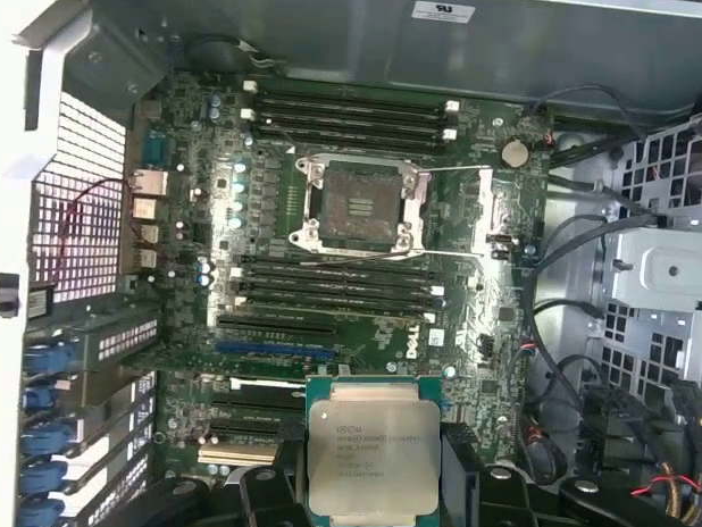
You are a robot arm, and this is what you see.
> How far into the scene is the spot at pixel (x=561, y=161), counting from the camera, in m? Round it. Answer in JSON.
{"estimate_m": 0.36}
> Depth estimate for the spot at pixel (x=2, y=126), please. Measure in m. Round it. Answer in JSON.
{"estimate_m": 0.20}
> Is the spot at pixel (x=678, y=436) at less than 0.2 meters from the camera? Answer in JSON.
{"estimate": false}
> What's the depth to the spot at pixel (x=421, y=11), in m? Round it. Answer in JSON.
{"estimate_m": 0.24}
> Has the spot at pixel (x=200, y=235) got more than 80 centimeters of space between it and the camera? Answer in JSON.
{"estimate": false}
